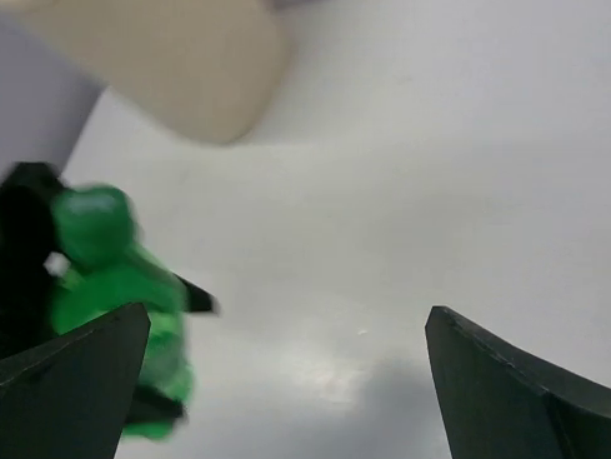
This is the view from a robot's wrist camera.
- Find the distance between the spot at pixel (x=129, y=6) and the camera. (Unit: cm) A rough figure will do. Digits only.
= 45
- I need the actual distance from the spot at pixel (x=133, y=144) to the spot at pixel (x=609, y=357), not the on-screen one. (Unit: cm) A rough figure will do. Digits only.
= 67
- Range to the spot at pixel (x=94, y=347) in cm? A rough figure will do. Digits only.
= 11
- Work out how far the spot at pixel (x=609, y=357) is from the camera's viewpoint. (Unit: cm) A rough figure will do. Digits only.
= 33
- Need depth of the spot at pixel (x=133, y=144) from the camera. (Unit: cm) A rough figure will do. Digits only.
= 75
- Check whether the spot at pixel (x=275, y=63) lies at a greater depth than the spot at pixel (x=457, y=218). Return a boolean.
= true
